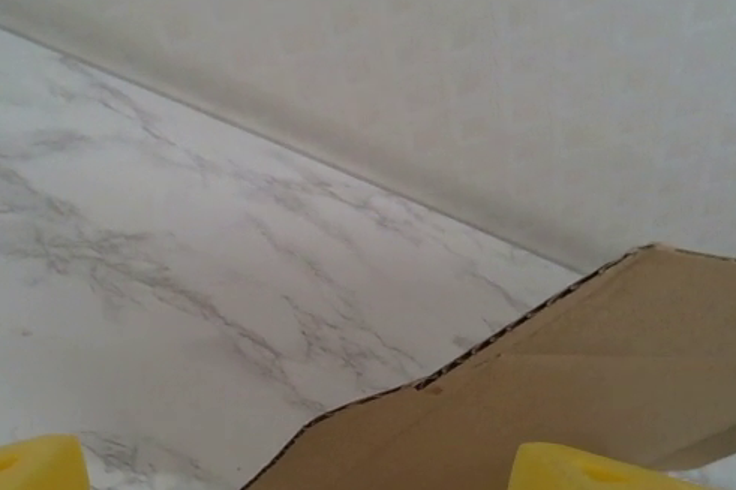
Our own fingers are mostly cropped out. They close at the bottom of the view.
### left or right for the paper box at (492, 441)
right

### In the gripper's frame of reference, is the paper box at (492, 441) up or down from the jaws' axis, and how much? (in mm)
88 mm down

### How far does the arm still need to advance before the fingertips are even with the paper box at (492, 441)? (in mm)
97 mm

